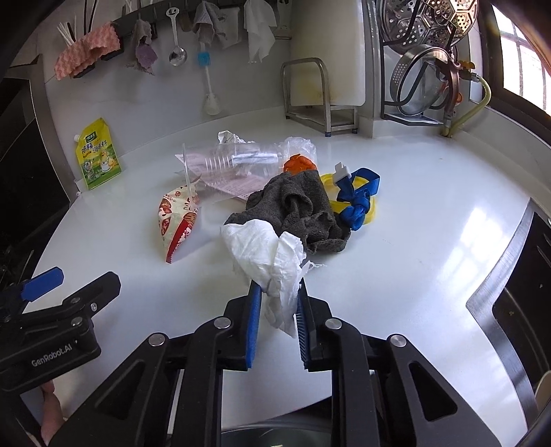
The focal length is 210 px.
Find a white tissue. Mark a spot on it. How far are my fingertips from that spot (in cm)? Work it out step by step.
Where the fingertips would meet: pixel (278, 293), depth ≈ 12.9 cm
White tissue: pixel (268, 260), depth ≈ 10.8 cm
Ahead = object depth − fingertip depth = 10.8 − 12.9 = -2.1 cm
Right of the fingertips ≈ -0.5 cm
Down from the fingertips ≈ -2.3 cm
Straight-line distance = √(ahead² + right² + down²) = √((-2.1)² + (-0.5)² + (-2.3)²) = 3.2 cm
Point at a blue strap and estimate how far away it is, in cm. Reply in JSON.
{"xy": [353, 215], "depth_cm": 16.1}
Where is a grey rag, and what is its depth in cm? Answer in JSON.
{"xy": [293, 204], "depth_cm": 16.1}
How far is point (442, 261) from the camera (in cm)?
14.8
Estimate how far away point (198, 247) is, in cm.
19.6
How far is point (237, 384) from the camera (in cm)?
10.4
